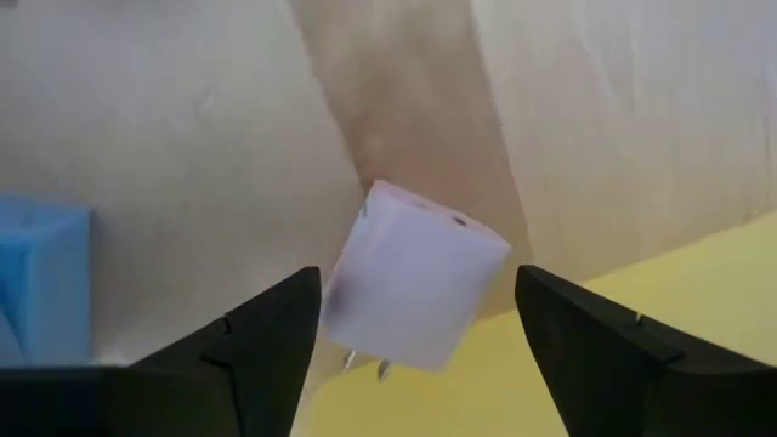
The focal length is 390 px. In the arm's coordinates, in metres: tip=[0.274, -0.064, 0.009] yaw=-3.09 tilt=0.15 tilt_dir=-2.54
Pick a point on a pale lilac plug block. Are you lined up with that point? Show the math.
Pale lilac plug block: pixel (413, 278)
Spot straight below the gripper: (426, 285)
Gap right in the picture ≈ -0.005 m
Gap up in the picture ≈ 0.005 m
Picture right, in the arm's axes = (cos(yaw), sin(yaw)) = (cos(-3.09), sin(-3.09)) = (-0.999, -0.052)
Picture up, in the arm's axes = (-sin(yaw), cos(yaw)) = (0.052, -0.999)
Move = gap right · picture right + gap up · picture up = -0.005 · (-0.999, -0.052) + 0.005 · (0.052, -0.999) = (0.005, -0.005) m
Goal = tip + move = (0.274, -0.064) + (0.005, -0.005) = (0.279, -0.069) m
Length of the move = √(0.005² + (-0.005)²) = 0.007 m
Lined up (within 0.02 m)? 0.007 < 0.02, so yes
